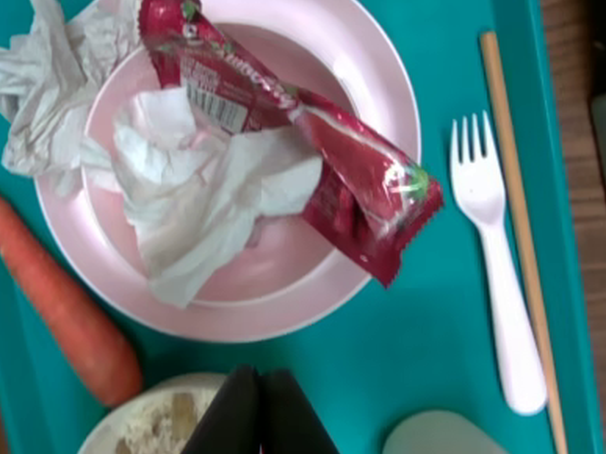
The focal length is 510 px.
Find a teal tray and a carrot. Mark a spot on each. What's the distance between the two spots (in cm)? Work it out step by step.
Teal tray: pixel (392, 360), depth ≈ 27.1 cm
Carrot: pixel (93, 342), depth ≈ 24.8 cm
Gap in the image plane ≈ 15.3 cm
Depth gap = 27.1 − 24.8 = 2.3 cm
Total distance = √(gap in the image plane² + depth gap²) = √(15.3² + 2.3²) = 15.5 cm
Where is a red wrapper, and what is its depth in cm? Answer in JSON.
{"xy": [375, 204], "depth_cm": 18.5}
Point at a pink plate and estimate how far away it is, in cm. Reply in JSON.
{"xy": [290, 16], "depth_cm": 24.6}
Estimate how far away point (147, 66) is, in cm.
21.6
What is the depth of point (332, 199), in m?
0.188
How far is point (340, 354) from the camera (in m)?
0.271
